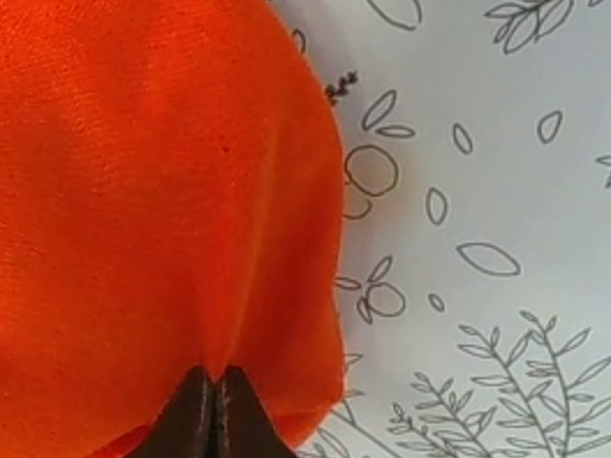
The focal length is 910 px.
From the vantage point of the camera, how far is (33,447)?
143mm

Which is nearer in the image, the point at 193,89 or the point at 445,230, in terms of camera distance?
the point at 193,89

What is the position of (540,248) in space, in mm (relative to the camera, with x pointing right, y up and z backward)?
(38, -3, -151)

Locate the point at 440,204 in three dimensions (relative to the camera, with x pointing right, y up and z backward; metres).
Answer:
(0.021, 0.004, -0.149)

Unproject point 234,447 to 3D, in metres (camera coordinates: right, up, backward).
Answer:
(-0.008, -0.025, -0.104)

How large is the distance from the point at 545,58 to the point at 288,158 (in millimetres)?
40

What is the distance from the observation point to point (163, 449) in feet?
0.337

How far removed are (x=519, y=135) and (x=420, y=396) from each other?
2.06 inches

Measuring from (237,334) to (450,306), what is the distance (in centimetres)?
3.8

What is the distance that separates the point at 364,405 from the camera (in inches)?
6.67

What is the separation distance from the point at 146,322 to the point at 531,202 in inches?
2.49

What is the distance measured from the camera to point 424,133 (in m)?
0.144

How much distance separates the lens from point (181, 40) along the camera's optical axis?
0.129 m

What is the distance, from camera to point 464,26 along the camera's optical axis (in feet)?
0.445

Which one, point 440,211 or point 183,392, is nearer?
point 183,392

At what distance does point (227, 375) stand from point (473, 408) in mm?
52

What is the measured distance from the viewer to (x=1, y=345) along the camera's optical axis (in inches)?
5.40

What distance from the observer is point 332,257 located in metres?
0.146

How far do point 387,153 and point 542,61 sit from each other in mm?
27

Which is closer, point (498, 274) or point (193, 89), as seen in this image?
point (193, 89)

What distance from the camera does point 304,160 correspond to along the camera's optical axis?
13.9 cm
